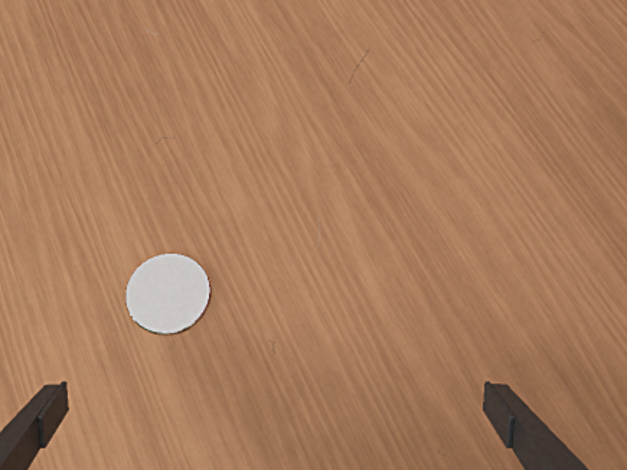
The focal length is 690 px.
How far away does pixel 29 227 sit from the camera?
0.624 feet

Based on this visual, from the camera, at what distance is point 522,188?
196 millimetres

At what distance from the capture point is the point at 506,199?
0.639 ft

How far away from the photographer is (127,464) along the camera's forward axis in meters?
0.163

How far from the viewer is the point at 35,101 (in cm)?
20.9

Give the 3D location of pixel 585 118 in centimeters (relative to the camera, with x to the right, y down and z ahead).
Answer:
(7.8, -3.3, 20.6)

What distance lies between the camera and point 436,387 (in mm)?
172

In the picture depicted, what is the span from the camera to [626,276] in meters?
0.185

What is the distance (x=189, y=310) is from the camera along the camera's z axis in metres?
0.178

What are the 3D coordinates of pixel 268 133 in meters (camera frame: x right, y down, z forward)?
(-0.013, -0.030, 0.204)

